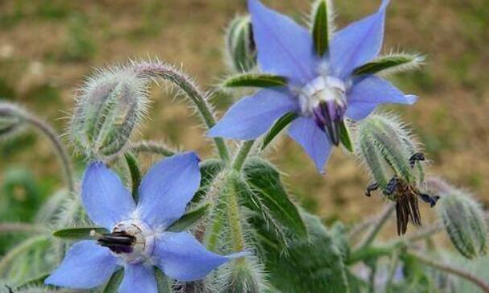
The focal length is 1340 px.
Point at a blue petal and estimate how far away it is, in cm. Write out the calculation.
Location: (187, 257)
Endpoints: (155, 250), (245, 254)
Size in pixels = √((245 - 155)² + (254 - 250)²) = 90 px
Physical size ≈ 1.2 cm
Distance = focal length × physical size / size in pixels = 1340 × 1.2 / 90 = 17.9 cm
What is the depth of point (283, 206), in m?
0.199
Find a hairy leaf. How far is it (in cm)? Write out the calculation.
Location: (271, 197)
Endpoints: (246, 163), (302, 237)
Size in pixels = √((302 - 246)² + (237 - 163)²) = 93 px
Physical size ≈ 1.4 cm
Distance = focal length × physical size / size in pixels = 1340 × 1.4 / 93 = 20.2 cm
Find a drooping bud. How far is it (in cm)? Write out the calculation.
Location: (393, 166)
Endpoints: (371, 115), (419, 224)
Size in pixels = √((419 - 371)² + (224 - 115)²) = 119 px
Physical size ≈ 1.6 cm
Distance = focal length × physical size / size in pixels = 1340 × 1.6 / 119 = 18.0 cm
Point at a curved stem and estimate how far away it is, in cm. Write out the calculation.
Location: (188, 92)
Endpoints: (154, 62), (229, 158)
Size in pixels = √((229 - 154)² + (158 - 62)²) = 122 px
Physical size ≈ 1.7 cm
Distance = focal length × physical size / size in pixels = 1340 × 1.7 / 122 = 18.7 cm
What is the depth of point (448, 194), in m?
0.223
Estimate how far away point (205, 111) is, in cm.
19.6
